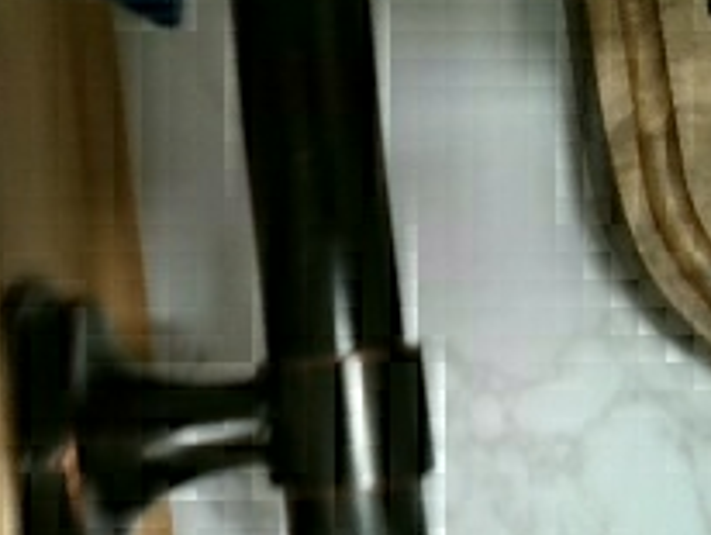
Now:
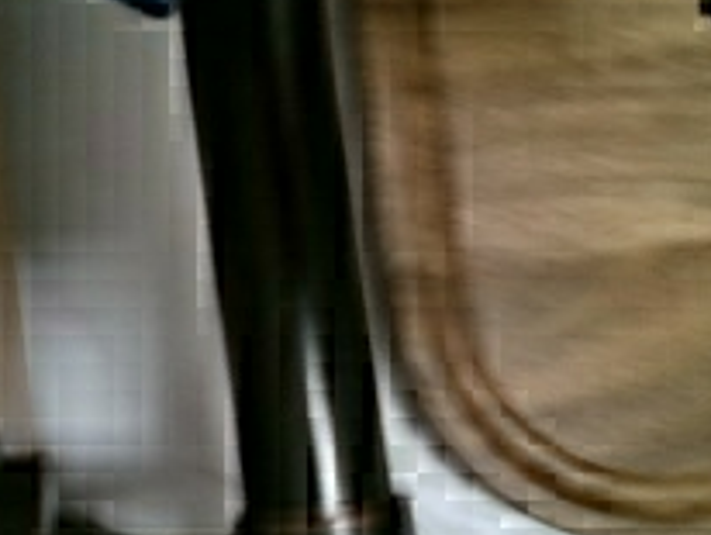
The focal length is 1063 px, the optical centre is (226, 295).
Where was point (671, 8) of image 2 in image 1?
out of view
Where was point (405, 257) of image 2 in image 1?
[624, 115]
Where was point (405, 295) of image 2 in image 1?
[624, 154]
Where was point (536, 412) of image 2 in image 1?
out of view
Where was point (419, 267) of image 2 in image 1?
[637, 125]
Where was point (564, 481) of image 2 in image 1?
out of view
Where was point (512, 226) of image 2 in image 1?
out of view
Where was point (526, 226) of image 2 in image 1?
out of view
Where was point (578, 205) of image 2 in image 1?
out of view
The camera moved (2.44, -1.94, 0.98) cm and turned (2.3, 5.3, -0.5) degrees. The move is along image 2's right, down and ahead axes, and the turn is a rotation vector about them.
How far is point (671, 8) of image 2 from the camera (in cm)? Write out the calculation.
Match in image 1: out of view, so can't triangulate
Depth by eye ≈ 22.7 cm
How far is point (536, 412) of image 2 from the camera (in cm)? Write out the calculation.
Match in image 1: out of view, so can't triangulate
Depth by eye ≈ 22.2 cm
